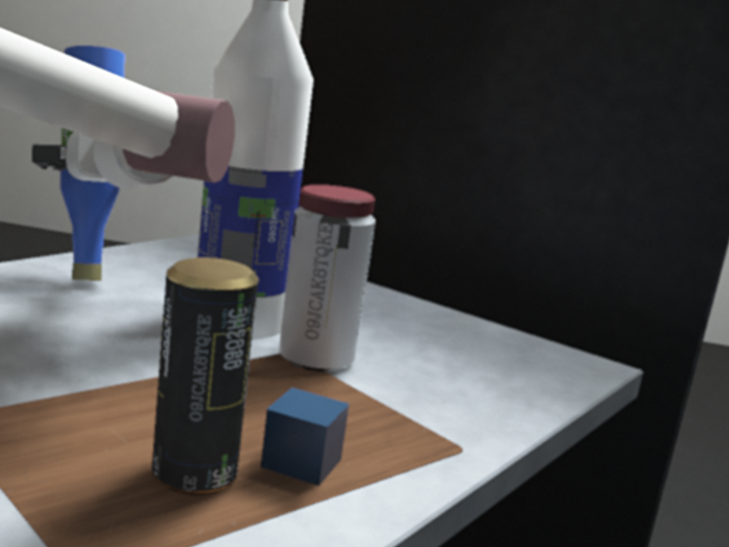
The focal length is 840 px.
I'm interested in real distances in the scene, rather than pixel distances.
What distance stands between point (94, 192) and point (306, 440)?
0.409 metres

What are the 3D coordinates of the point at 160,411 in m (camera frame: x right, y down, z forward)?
(-0.119, 0.081, 0.481)

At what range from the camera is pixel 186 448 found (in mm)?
476

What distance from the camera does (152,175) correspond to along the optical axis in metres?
0.655

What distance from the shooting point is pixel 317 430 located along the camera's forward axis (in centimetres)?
51.4

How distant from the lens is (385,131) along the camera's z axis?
1.133m

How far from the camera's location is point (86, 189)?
31.45 inches

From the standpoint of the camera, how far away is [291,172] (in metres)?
0.730

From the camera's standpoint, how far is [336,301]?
0.681 meters

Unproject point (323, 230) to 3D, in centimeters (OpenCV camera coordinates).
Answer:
(-3.3, -3.4, 66.5)

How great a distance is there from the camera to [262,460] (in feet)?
1.743

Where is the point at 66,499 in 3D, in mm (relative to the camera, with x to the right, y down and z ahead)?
(-169, 129, 462)

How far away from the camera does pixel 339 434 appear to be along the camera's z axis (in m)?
0.543
